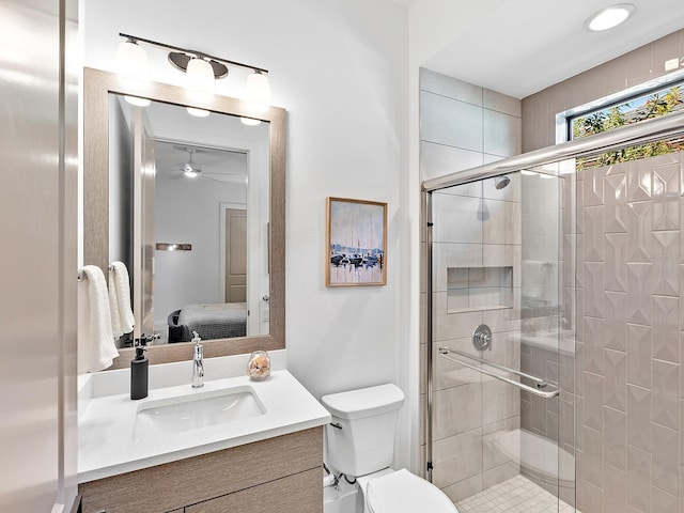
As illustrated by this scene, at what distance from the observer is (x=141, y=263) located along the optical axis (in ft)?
4.64

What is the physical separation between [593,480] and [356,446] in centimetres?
125

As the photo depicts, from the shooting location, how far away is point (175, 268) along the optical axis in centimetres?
147

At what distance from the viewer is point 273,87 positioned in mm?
1637

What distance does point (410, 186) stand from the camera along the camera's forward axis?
1.99m

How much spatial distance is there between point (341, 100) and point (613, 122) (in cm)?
145

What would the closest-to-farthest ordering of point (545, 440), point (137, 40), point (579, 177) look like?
point (137, 40) → point (545, 440) → point (579, 177)

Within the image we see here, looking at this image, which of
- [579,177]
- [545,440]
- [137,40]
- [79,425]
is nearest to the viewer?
[79,425]

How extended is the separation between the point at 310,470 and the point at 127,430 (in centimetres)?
57

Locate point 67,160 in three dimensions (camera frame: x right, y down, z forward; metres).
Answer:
(-0.37, -0.13, 0.50)

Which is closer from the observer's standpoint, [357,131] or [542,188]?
[542,188]

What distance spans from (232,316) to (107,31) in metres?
1.17

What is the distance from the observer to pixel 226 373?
1.50 metres

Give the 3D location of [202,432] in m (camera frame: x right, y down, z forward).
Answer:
(-0.41, 0.51, 1.07)

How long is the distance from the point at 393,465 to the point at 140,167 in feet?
6.15

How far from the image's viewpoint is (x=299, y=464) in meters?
1.16

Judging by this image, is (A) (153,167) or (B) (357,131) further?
(B) (357,131)

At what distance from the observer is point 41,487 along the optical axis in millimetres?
387

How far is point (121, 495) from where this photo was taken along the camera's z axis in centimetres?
95

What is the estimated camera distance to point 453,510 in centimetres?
139

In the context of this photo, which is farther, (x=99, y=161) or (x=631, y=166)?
(x=631, y=166)

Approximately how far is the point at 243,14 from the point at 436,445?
7.41 ft

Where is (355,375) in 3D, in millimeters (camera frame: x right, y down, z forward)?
(66, 588, 1815)
